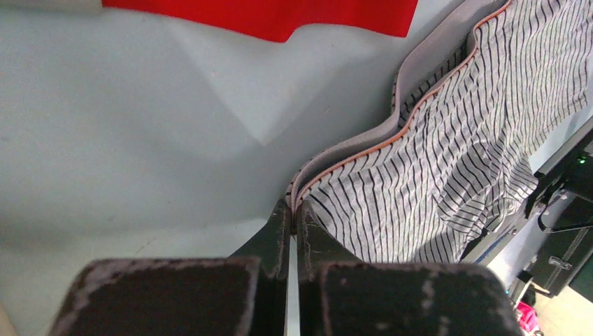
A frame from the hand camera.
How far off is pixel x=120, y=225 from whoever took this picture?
In camera coordinates, pixel x=120, y=225 has a depth of 109 mm.

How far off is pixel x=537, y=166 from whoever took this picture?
In camera coordinates, pixel x=537, y=166 has a depth of 405 mm.

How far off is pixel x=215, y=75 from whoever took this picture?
In camera coordinates, pixel x=215, y=75 has a depth of 102 mm.

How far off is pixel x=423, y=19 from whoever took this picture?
In camera coordinates, pixel x=423, y=19 has a depth of 145 mm.

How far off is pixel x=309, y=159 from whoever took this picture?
In camera coordinates, pixel x=309, y=159 has a depth of 144 mm.

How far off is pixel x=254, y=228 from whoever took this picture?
In camera coordinates, pixel x=254, y=228 has a depth of 149 mm.

